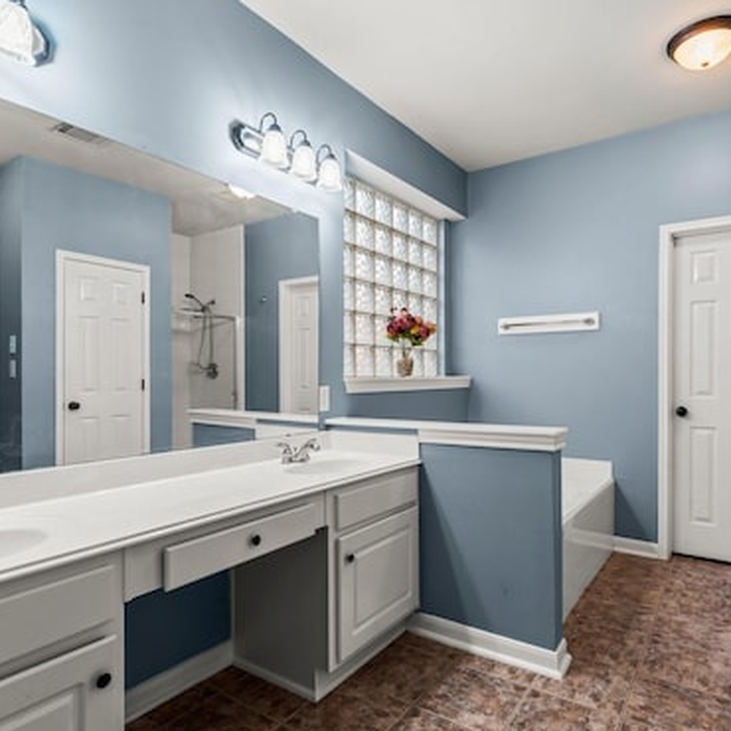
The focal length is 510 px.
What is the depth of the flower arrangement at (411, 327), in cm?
303.7
